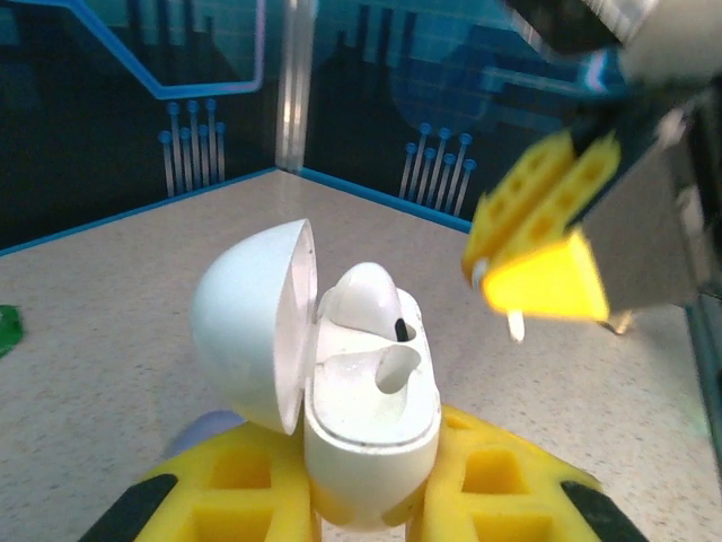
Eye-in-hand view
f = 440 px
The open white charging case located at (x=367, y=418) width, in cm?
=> The true width of the open white charging case located at (x=367, y=418) is 4.3 cm.
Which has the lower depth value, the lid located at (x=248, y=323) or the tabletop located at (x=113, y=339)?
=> The nearer to the camera, of the lid located at (x=248, y=323) and the tabletop located at (x=113, y=339), is the lid.
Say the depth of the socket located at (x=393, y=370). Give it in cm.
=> The distance from the camera to the socket located at (x=393, y=370) is 6.8 cm.
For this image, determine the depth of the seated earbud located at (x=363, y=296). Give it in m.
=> The distance from the camera to the seated earbud located at (x=363, y=296) is 0.077 m.
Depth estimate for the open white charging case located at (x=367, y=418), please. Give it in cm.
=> The estimated depth of the open white charging case located at (x=367, y=418) from the camera is 5.9 cm.
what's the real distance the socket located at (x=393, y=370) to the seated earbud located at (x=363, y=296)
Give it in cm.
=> From the socket located at (x=393, y=370) to the seated earbud located at (x=363, y=296) it is 1.5 cm.
